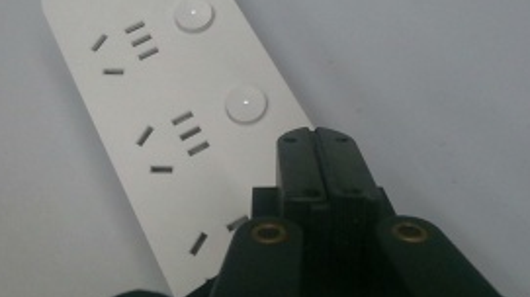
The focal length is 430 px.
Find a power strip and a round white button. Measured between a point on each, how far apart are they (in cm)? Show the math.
Power strip: pixel (188, 98), depth ~ 15.1 cm
Round white button: pixel (247, 102), depth ~ 15.0 cm
Difference in the image plane ~ 2.1 cm
Depth difference = 15.1 - 15.0 = 0.1 cm
Straight-line distance = sqrt(difference in the image plane**2 + depth difference**2) = sqrt(2.1**2 + 0.1**2) = 2.1 cm
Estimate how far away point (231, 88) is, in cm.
15.2
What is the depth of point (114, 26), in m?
0.160
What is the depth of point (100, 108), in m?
0.150
